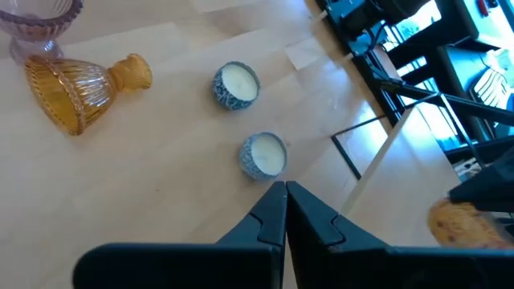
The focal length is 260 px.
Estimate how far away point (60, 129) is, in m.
0.243
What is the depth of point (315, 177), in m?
0.412
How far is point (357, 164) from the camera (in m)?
0.485
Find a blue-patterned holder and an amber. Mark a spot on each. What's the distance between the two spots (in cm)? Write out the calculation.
Blue-patterned holder: pixel (236, 104), depth ≈ 33.5 cm
Amber: pixel (75, 87), depth ≈ 20.9 cm
Difference in the image plane ≈ 12.0 cm
Depth difference = 33.5 − 20.9 = 12.6 cm
Distance = √(difference in the image plane² + depth difference²) = √(12.0² + 12.6²) = 17.4 cm
